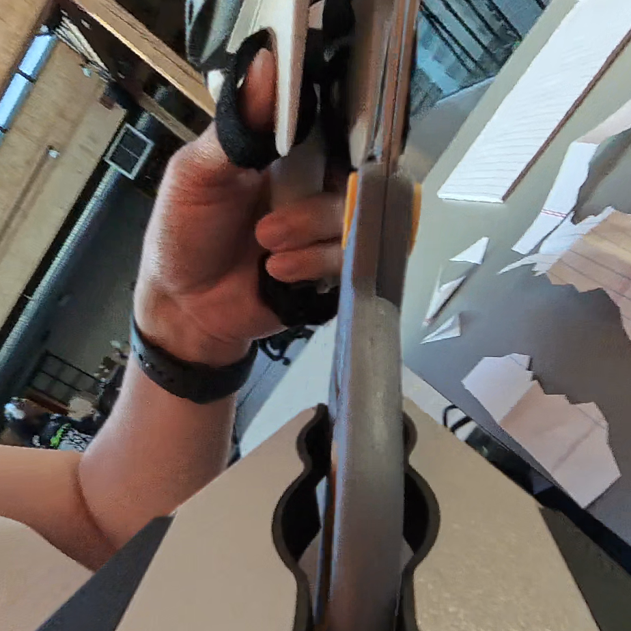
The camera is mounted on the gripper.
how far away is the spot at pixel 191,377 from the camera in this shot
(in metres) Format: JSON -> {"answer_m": 0.290}
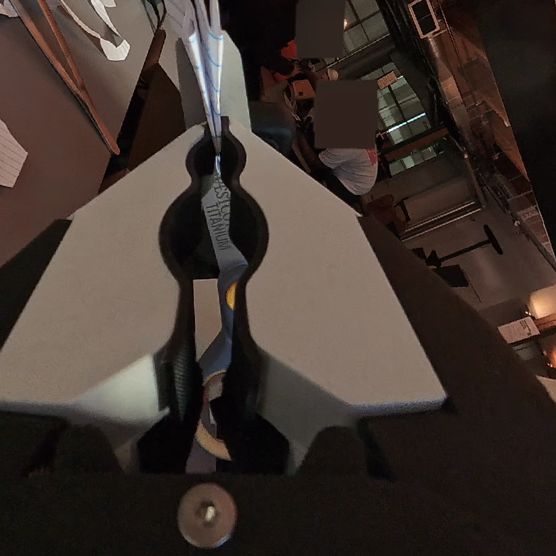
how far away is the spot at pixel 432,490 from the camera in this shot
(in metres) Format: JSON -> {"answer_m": 0.064}
